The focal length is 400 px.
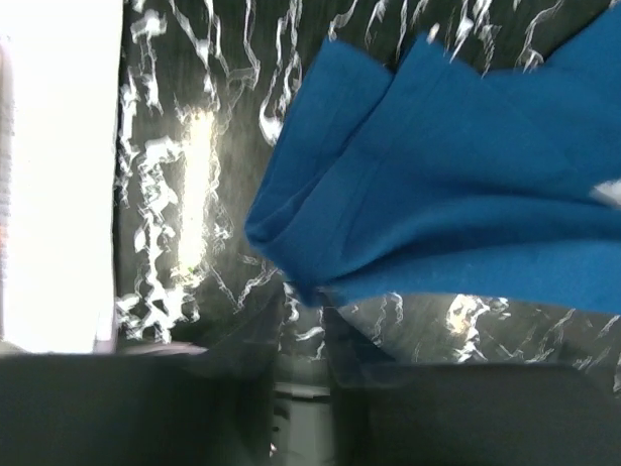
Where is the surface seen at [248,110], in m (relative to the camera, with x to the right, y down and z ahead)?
(-0.042, -0.083, 0.266)

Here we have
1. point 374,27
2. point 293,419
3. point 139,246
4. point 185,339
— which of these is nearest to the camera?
point 374,27

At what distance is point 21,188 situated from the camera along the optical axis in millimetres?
267

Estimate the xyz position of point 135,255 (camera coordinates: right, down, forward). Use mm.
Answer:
(-130, 17, 290)

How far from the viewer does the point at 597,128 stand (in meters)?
0.269

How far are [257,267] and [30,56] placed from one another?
20.0cm

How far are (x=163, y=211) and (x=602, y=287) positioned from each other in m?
0.319

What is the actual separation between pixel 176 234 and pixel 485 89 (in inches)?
9.27

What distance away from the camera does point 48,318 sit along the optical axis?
0.295 m

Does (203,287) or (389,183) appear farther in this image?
(203,287)

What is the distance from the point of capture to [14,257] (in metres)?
0.281

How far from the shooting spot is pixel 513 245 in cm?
26.9

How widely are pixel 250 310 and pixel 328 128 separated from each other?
5.94 inches

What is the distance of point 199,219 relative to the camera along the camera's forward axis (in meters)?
0.285

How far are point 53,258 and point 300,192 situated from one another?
0.188 metres

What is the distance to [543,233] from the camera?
273mm

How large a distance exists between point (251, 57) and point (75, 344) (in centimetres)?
25.2

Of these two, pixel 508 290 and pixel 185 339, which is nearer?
pixel 508 290

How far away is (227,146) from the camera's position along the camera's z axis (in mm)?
272

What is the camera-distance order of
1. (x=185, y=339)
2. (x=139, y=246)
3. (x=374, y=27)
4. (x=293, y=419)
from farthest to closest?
(x=293, y=419), (x=185, y=339), (x=139, y=246), (x=374, y=27)

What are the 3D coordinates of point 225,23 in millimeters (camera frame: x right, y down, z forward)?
(-54, -133, 250)

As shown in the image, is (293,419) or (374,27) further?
(293,419)

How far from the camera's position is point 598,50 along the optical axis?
0.864 ft
